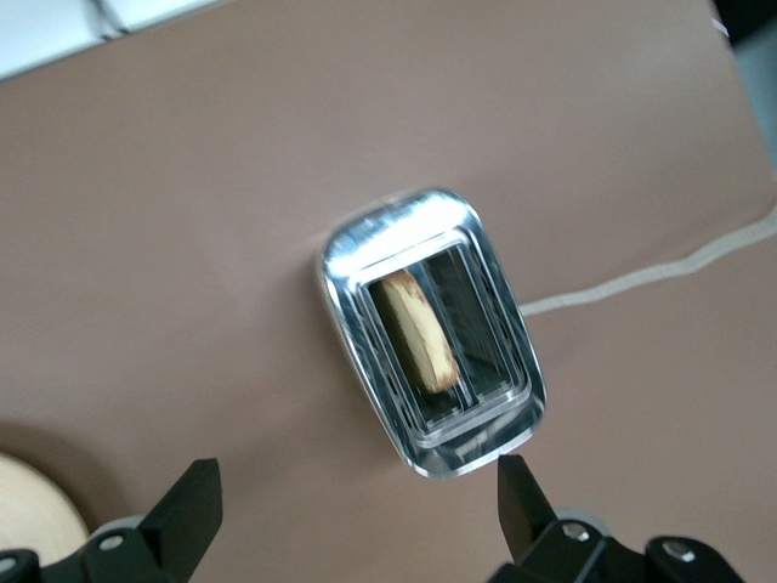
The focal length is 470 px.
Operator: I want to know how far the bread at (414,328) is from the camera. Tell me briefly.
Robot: In this image, the depth of the bread at (414,328) is roughly 39.4 centimeters.
